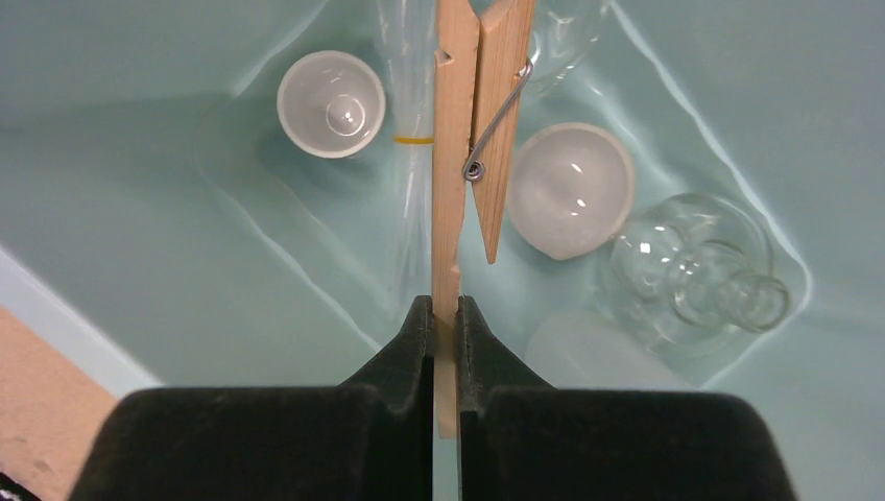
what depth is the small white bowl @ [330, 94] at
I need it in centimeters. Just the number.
19.7
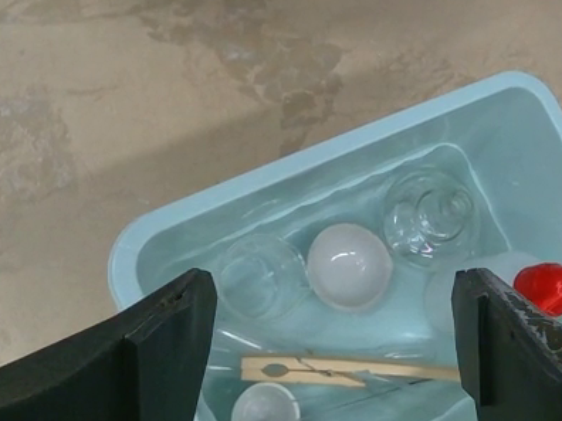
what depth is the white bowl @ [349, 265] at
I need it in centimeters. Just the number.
45.5
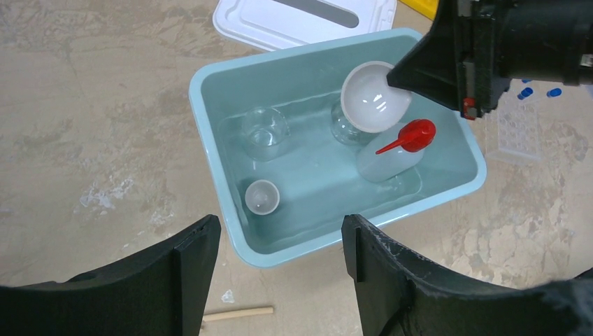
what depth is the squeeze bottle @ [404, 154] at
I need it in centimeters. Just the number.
36.4
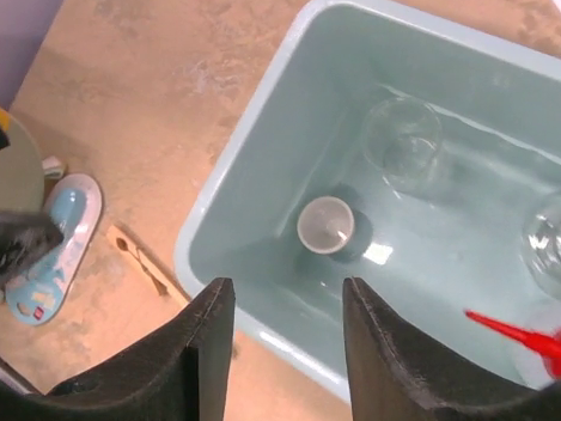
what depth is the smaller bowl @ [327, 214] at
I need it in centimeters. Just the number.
41.6
